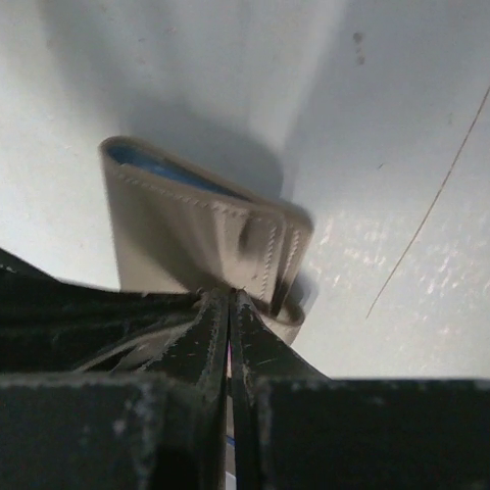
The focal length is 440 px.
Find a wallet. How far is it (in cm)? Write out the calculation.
Position in the image: (204, 235)
Edges: (109, 207), (299, 267)
Apparent size = √((299 - 109)² + (267 - 207)²) = 199 px
True size ≈ 7.2 cm
Depth = focal length × true size / apparent size = 440 × 7.2 / 199 = 15.9 cm
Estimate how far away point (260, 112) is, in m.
0.127
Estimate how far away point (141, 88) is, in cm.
14.4
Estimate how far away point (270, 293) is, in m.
0.161
